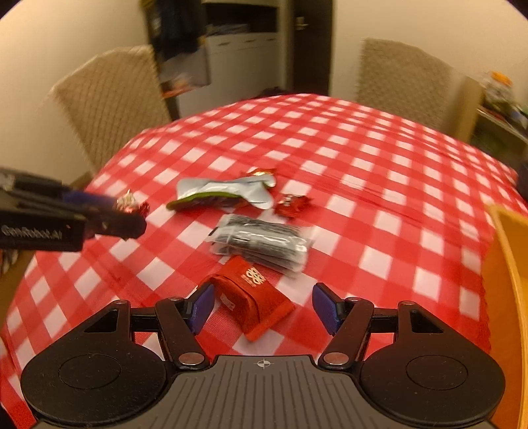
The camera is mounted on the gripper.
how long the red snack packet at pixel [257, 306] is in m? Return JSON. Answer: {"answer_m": 0.056}
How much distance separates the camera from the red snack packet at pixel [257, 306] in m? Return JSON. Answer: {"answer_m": 0.155}
